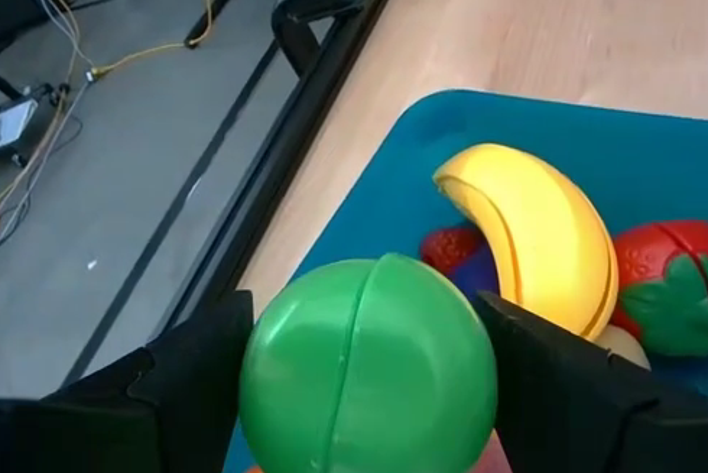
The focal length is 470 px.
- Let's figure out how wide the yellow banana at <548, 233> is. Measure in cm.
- That'd be about 3.5 cm.
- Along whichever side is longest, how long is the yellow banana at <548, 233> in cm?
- 7.5 cm or so.
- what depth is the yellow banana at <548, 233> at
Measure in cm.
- Close to 14.0 cm.
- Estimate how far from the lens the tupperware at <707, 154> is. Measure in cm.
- It's about 12.9 cm away.
